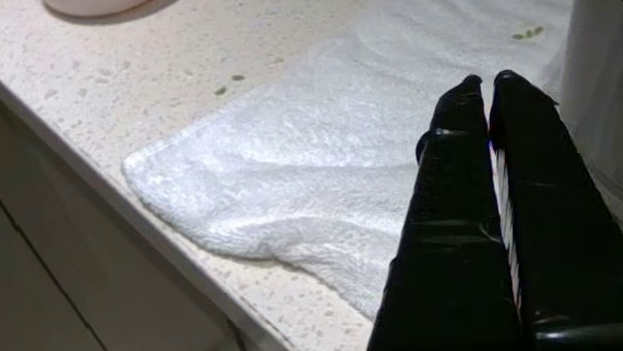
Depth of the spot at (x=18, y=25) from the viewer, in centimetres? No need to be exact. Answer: Roughly 57 cm from the viewpoint.
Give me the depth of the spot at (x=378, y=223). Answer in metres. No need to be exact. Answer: About 0.37 m.
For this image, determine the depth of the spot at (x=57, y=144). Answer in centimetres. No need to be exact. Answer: 50 cm from the camera.
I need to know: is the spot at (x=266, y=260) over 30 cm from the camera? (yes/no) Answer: yes
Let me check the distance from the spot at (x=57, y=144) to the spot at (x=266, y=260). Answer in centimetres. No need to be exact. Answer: I get 19 cm.
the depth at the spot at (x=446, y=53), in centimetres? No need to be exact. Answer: Maybe 47 cm.
